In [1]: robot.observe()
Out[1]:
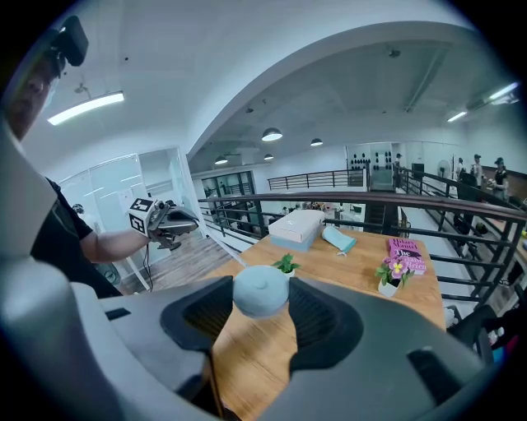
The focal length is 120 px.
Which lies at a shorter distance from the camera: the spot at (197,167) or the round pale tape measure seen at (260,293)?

the round pale tape measure seen at (260,293)

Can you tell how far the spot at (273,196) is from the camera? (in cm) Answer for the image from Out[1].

around 126cm

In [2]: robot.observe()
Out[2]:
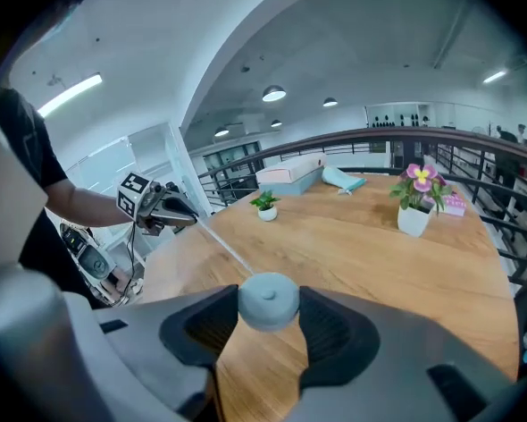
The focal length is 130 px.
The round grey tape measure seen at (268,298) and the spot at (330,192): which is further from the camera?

the spot at (330,192)

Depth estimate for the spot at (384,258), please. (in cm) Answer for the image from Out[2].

around 19cm

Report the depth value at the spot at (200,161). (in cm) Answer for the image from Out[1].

around 459cm

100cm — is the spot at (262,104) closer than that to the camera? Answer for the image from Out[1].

no

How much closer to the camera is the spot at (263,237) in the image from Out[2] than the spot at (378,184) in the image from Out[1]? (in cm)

388cm

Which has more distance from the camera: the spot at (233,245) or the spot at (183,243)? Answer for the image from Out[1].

the spot at (183,243)

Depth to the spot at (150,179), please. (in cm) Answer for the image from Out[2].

around 27cm

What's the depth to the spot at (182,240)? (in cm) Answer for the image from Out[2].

around 51cm

